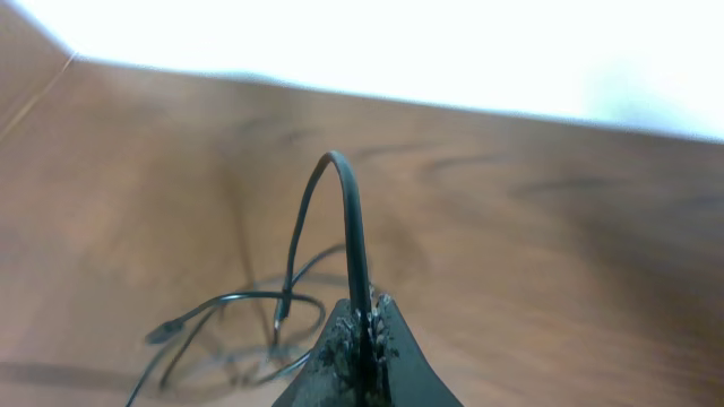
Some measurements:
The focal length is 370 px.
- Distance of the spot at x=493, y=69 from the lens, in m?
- Roughly 0.384 meters.
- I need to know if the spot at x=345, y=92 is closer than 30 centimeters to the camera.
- No.
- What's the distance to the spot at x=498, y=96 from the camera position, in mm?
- Roughly 416 millimeters.
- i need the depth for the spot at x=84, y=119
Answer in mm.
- Roughly 676 millimeters.
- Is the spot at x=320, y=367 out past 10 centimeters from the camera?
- No.
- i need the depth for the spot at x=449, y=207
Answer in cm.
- Roughly 41.5 centimeters.
